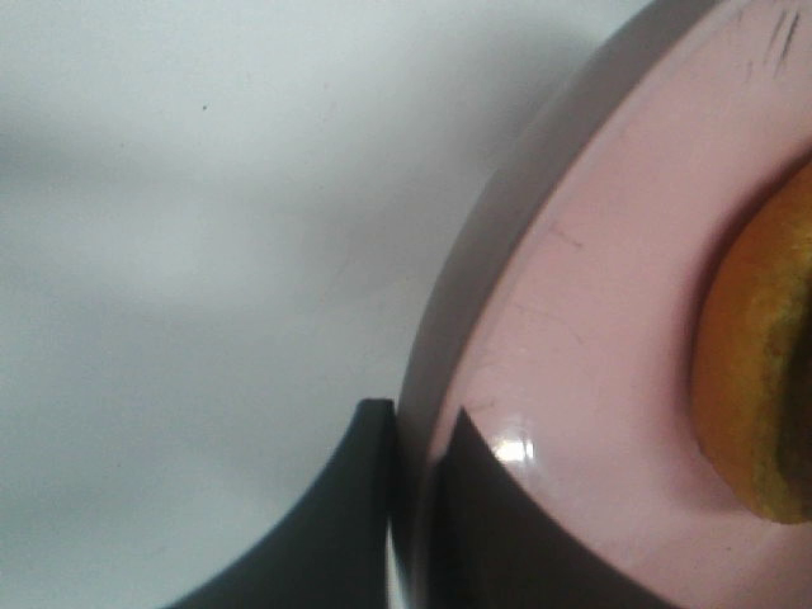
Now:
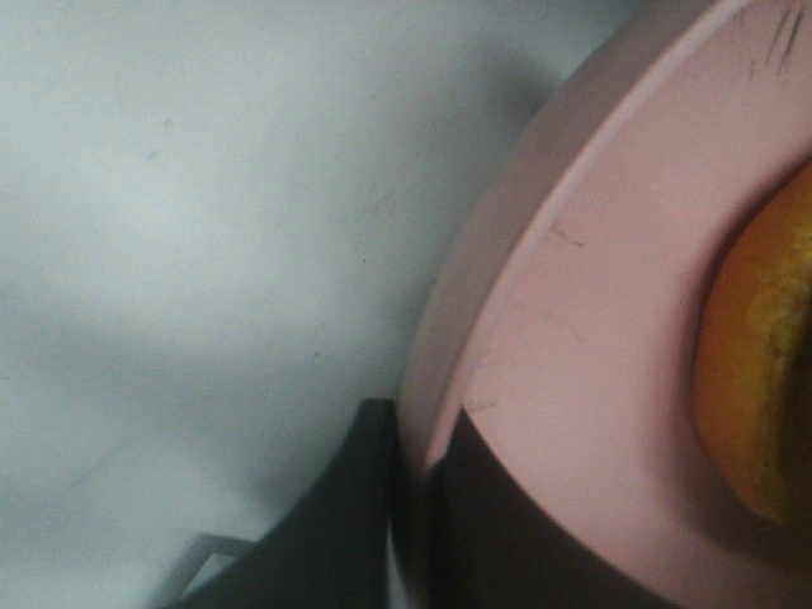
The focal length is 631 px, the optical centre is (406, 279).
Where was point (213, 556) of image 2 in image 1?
hidden
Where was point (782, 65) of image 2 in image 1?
moved
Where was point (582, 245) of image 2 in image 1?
moved
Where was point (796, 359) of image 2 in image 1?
moved
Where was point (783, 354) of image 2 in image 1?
moved
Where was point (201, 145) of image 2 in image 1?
hidden
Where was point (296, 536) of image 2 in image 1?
on the gripper
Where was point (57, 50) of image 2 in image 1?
out of view
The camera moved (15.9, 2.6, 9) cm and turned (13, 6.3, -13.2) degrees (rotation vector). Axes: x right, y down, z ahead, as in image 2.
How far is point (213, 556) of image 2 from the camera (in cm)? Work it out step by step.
Same point in image 1: hidden, so can't triangulate
Estimated depth ≈ 24.8 cm
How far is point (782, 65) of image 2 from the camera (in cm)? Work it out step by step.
Same point in image 1: it moved, so can't triangulate
Estimated depth ≈ 11.7 cm
